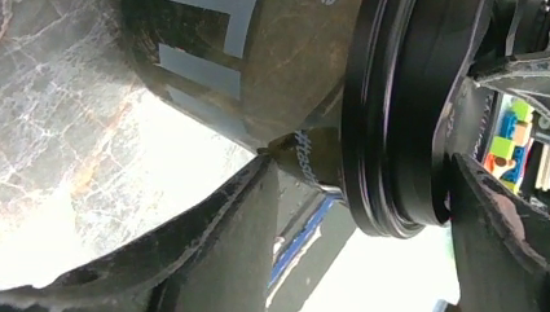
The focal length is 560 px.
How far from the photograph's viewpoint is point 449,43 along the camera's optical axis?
0.362 ft

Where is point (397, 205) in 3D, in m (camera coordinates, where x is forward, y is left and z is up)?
(0.130, -0.029, -0.011)

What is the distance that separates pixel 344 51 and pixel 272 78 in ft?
0.072

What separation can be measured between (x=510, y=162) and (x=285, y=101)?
698 mm

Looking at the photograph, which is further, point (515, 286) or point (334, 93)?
point (334, 93)

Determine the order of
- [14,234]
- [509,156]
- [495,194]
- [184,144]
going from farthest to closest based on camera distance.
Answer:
[509,156]
[184,144]
[14,234]
[495,194]

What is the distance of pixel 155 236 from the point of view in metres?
0.098

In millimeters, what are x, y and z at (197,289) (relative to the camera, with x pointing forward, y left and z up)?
(80, 10, -18)

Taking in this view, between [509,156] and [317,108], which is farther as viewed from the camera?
[509,156]

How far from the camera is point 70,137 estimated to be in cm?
17.8

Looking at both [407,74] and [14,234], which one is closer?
[407,74]

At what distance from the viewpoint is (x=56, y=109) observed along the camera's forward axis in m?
0.171

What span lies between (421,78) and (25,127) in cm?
11.1

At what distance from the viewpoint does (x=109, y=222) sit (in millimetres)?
204

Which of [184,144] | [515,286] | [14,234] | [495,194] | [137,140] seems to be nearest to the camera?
[515,286]

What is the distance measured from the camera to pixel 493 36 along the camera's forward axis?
143mm

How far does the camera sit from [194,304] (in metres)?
0.078

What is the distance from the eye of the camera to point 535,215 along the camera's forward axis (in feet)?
0.315

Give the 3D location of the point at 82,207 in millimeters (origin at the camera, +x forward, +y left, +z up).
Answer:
(192, 60, -16)

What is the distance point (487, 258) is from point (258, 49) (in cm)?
7.2

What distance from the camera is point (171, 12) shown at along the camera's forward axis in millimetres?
157

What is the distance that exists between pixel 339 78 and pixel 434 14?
0.080 ft
